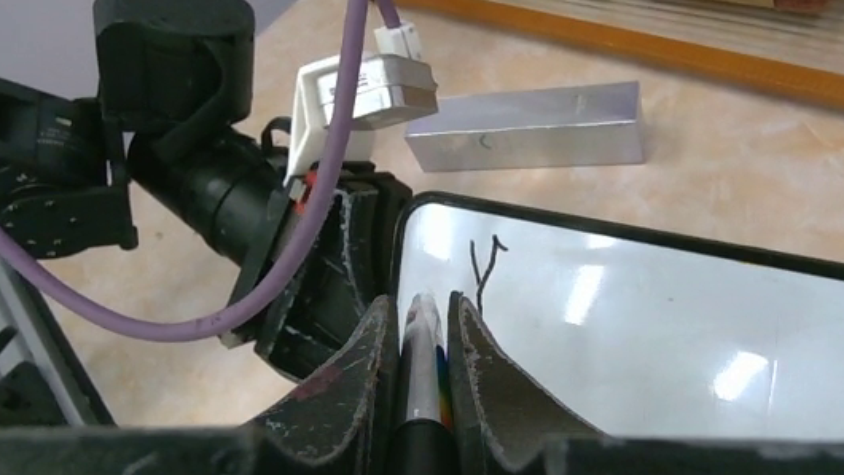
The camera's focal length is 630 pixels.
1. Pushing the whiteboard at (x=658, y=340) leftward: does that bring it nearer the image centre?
yes
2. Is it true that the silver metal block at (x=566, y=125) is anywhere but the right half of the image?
no
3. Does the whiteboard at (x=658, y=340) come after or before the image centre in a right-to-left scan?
before
